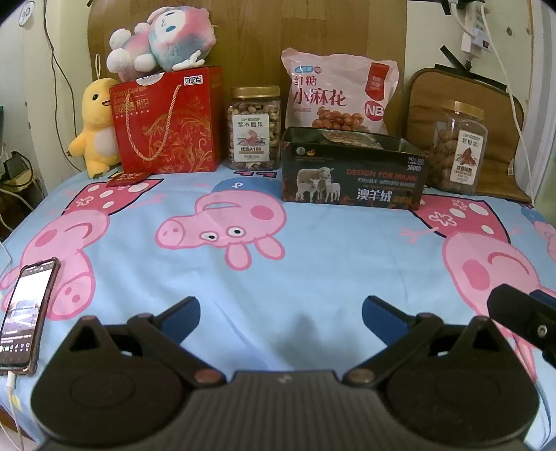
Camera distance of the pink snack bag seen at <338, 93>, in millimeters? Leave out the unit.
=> 403
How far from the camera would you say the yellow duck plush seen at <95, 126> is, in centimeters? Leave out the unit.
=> 37.9
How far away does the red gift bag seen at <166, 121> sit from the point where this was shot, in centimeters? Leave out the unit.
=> 38.1
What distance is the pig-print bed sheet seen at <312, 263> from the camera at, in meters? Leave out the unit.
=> 0.246
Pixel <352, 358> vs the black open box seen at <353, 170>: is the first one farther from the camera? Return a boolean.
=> false
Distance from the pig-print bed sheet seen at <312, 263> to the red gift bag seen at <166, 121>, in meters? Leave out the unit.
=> 0.350
